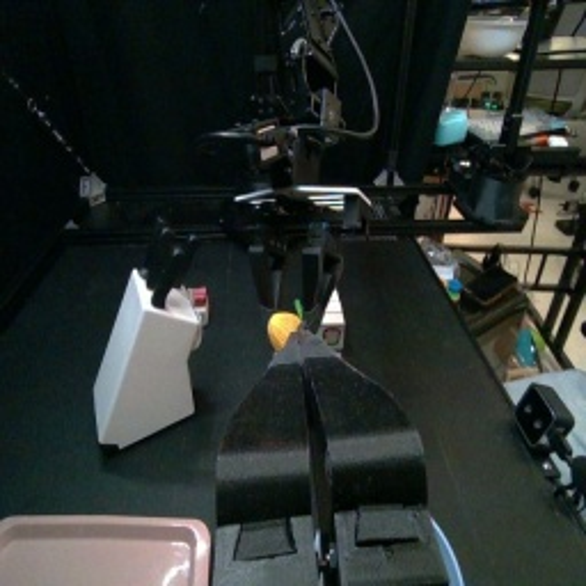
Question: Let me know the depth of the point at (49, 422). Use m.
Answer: ~0.422 meters

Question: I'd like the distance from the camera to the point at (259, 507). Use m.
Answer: ~0.070 meters

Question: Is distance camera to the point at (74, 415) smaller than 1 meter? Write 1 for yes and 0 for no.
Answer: 1

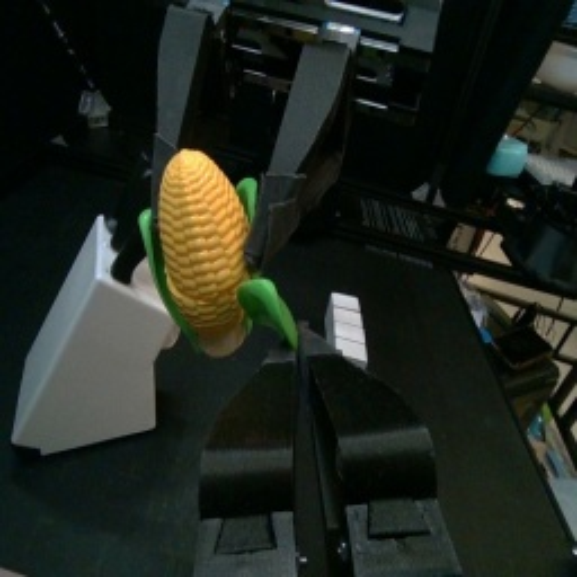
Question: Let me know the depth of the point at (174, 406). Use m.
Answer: ~0.336 meters

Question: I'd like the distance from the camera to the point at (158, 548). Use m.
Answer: ~0.259 meters

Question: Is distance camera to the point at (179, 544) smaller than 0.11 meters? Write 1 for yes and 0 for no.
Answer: 0

